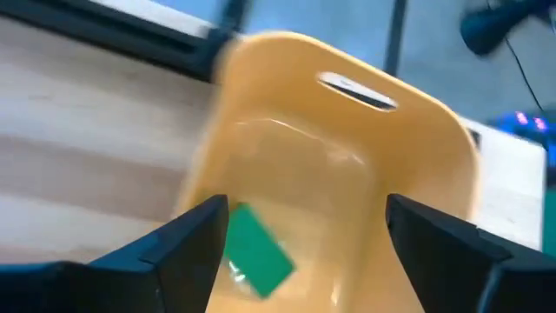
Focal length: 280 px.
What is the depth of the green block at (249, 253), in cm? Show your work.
Physical size ≈ 2.9 cm
Edges: (231, 268), (271, 236)
Size in pixels = √((271 - 231)² + (268 - 236)²) = 51 px
Distance from the camera = focal length · physical size / size in pixels = 280 · 2.9 / 51 = 15.9 cm
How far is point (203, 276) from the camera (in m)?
0.08
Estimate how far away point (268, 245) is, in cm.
16.7
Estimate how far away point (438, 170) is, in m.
0.16
